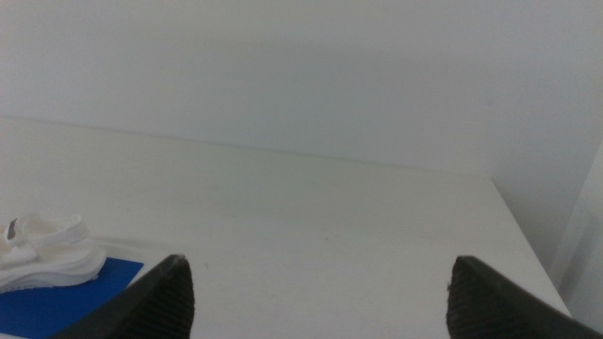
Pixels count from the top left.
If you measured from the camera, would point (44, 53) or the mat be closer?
The mat
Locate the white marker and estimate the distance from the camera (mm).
I don't see the white marker anywhere in the frame.
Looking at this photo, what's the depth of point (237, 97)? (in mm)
640 mm
